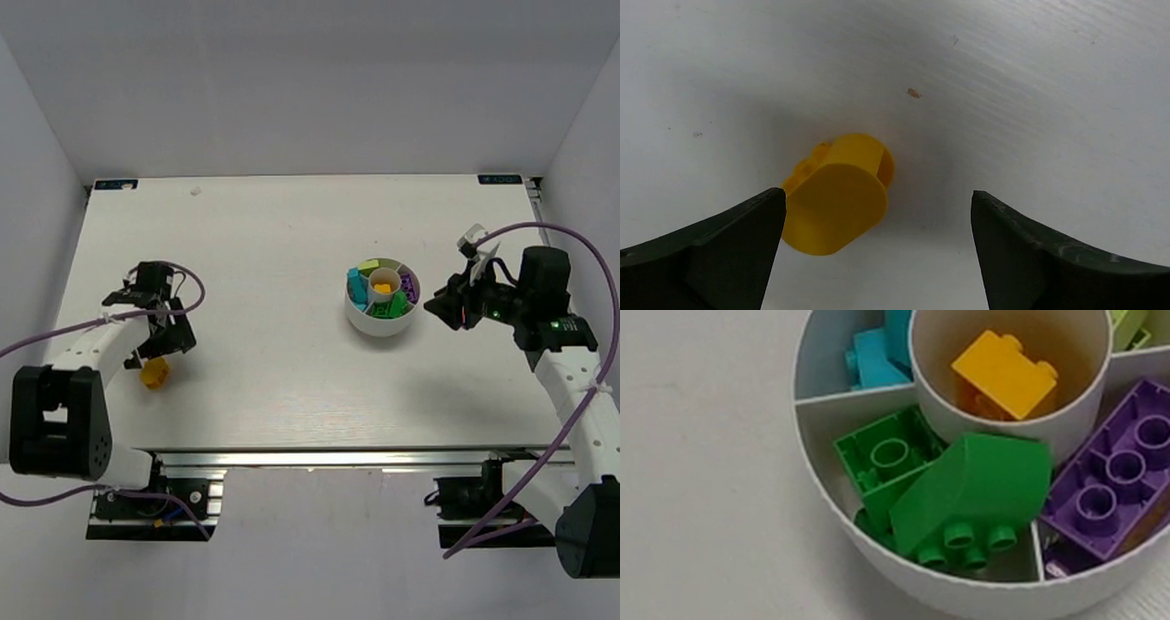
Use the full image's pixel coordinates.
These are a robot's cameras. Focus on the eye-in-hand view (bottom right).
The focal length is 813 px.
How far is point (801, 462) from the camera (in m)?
0.37
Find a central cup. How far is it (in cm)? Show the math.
Position in the image: (1005, 372)
Edges: (910, 328), (1107, 368)
Size in pixels = √((1107 − 910)² + (368 − 328)²) = 201 px
Actual size ≈ 6.3 cm
Distance = focal length × actual size / size in pixels = 813 × 6.3 / 201 = 25.5 cm
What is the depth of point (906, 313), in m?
0.29
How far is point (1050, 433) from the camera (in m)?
0.24
